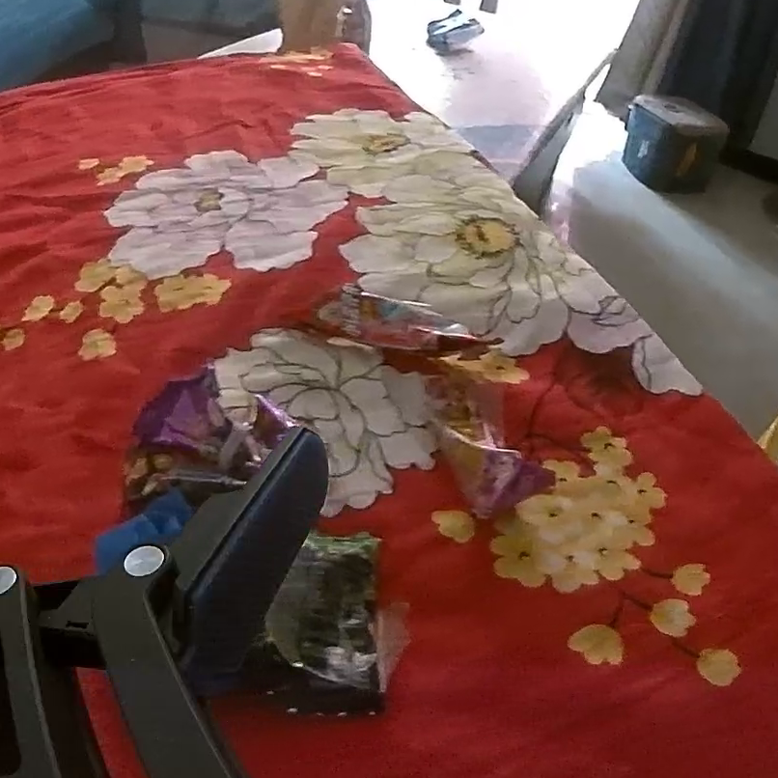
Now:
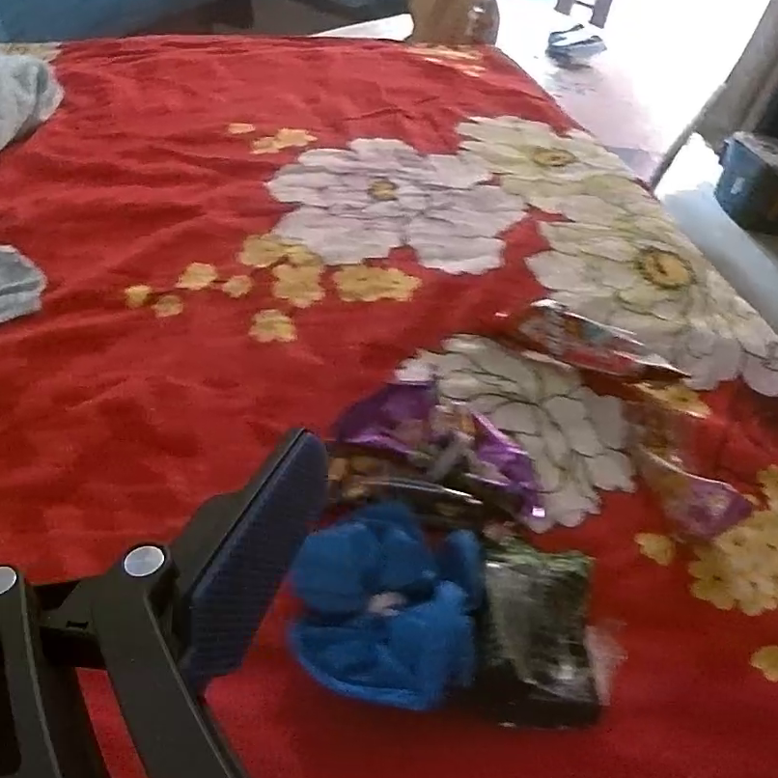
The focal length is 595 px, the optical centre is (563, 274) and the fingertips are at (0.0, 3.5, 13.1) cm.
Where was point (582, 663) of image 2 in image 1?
[365, 648]
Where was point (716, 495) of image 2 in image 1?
[504, 464]
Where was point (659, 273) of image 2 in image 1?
[480, 242]
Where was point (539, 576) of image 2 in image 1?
[315, 560]
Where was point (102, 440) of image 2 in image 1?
out of view
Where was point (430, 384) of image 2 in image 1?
[205, 378]
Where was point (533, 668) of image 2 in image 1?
[305, 653]
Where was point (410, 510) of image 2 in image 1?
[191, 500]
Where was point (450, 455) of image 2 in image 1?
[231, 445]
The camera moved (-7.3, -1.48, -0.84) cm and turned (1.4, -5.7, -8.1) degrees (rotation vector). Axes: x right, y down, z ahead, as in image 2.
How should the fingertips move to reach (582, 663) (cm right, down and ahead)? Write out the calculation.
Match in image 1: (365, 648)
Lens distortion: too large to triangulate
Estimated depth ≈ 17.0 cm
Right of the camera ≈ 0.6 cm
Down from the camera ≈ 13.2 cm
From the fingertips = (right, down, depth) − fingertips = (0.6, 13.2, 17.0) − (0.0, 3.5, 13.1) = (0.6, 9.7, 3.9) cm
Would closing now pinch that exact spot? no
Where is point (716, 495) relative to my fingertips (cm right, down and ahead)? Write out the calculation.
Match in image 1: (504, 464)
Lens distortion: too large to triangulate
Estimated depth ≈ 22.5 cm
Right of the camera ≈ 6.2 cm
Down from the camera ≈ 9.0 cm
From the fingertips = (right, down, depth) − fingertips = (6.2, 9.0, 22.5) − (0.0, 3.5, 13.1) = (6.2, 5.5, 9.4) cm
Would closing now pinch that exact spot? no
